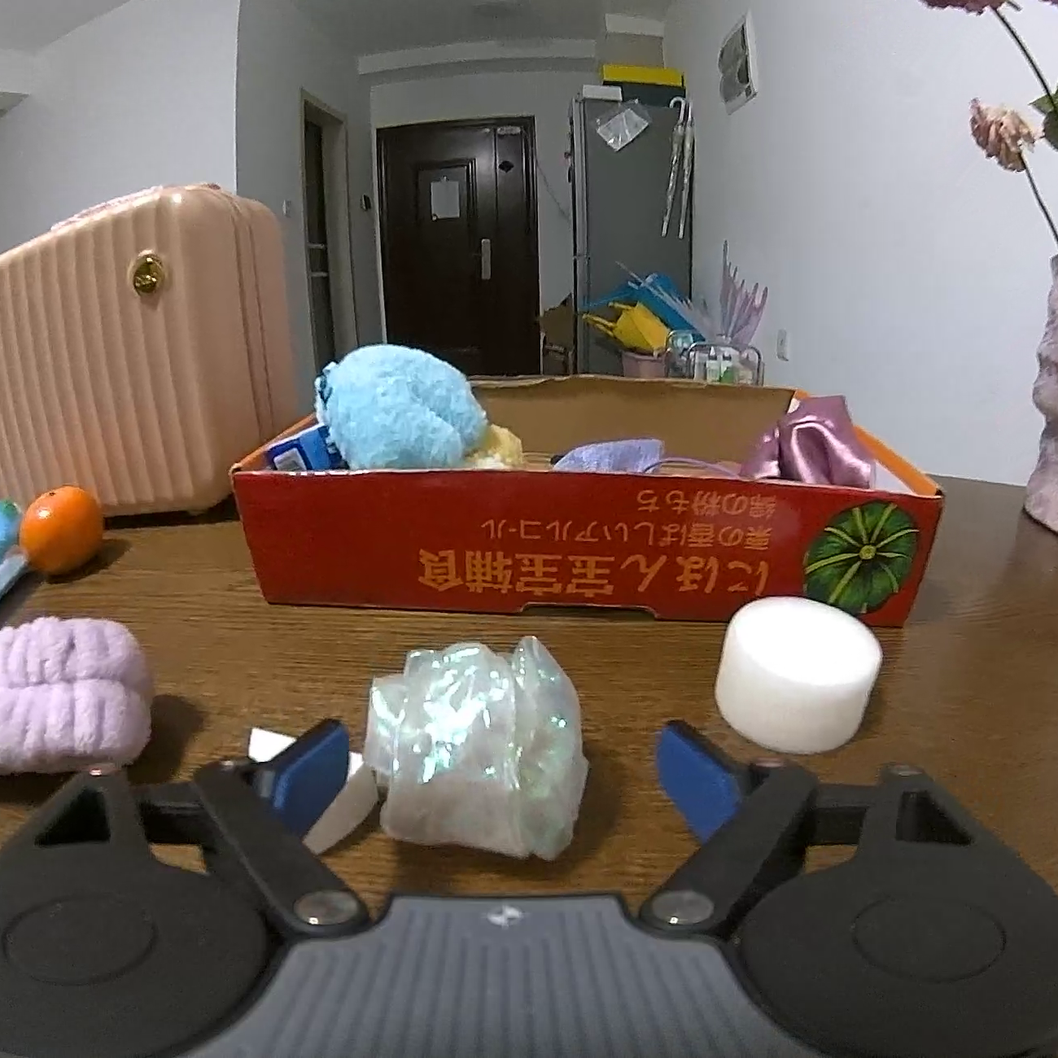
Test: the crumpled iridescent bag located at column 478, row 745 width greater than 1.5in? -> yes
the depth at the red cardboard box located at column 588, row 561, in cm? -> The z-distance from the camera to the red cardboard box located at column 588, row 561 is 25.2cm.
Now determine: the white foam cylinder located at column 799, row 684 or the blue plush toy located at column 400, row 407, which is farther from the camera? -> From the camera's viewpoint, the farther of the white foam cylinder located at column 799, row 684 and the blue plush toy located at column 400, row 407 is the blue plush toy.
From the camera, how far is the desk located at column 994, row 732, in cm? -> Measured from the camera, the desk located at column 994, row 732 is 18.2cm away.
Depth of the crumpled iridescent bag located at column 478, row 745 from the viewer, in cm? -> The distance between the lens and the crumpled iridescent bag located at column 478, row 745 is 14.0cm.
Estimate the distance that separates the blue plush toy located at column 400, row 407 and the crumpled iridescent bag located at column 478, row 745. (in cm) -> The vector from the blue plush toy located at column 400, row 407 to the crumpled iridescent bag located at column 478, row 745 has a length of 19.0cm.
